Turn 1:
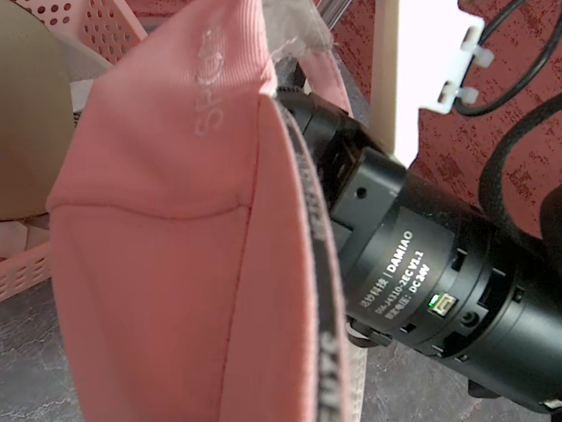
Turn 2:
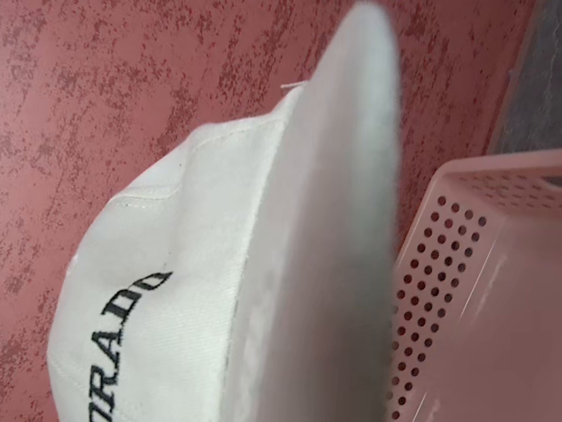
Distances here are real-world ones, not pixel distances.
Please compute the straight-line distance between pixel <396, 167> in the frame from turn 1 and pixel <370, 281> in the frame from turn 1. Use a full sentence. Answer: The real-world distance between pixel <396, 167> in the frame from turn 1 and pixel <370, 281> in the frame from turn 1 is approximately 3.6 cm.
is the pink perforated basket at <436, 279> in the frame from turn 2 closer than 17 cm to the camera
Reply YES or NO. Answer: NO
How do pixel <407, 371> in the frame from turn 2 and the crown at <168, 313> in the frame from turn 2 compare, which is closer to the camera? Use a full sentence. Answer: Out of pixel <407, 371> in the frame from turn 2 and the crown at <168, 313> in the frame from turn 2, closest to the camera is the crown at <168, 313> in the frame from turn 2.
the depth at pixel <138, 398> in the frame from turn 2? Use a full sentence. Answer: The z-distance from the camera to pixel <138, 398> in the frame from turn 2 is 11.5 cm.
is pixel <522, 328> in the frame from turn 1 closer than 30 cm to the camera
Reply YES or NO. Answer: YES
